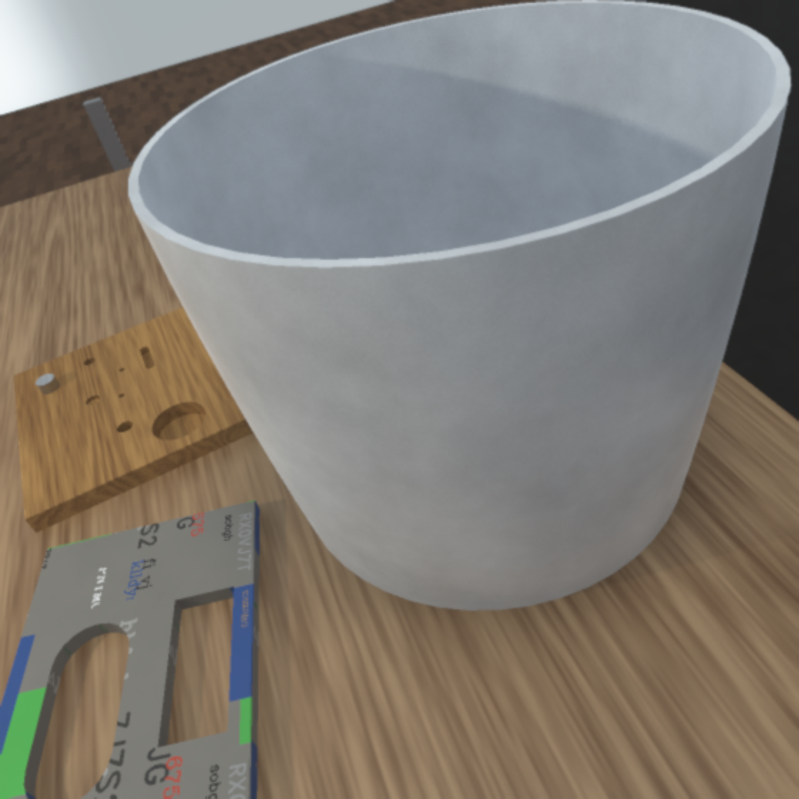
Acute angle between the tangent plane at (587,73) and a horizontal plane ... 87°
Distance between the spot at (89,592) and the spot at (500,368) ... 26.8cm
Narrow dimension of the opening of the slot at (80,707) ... 3.8cm
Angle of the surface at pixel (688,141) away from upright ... 3°
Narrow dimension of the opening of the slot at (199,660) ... 3.0cm
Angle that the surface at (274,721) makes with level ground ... 0°
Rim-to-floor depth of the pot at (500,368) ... 19.4cm
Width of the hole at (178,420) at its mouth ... 3.6cm
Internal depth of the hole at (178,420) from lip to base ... 1.1cm
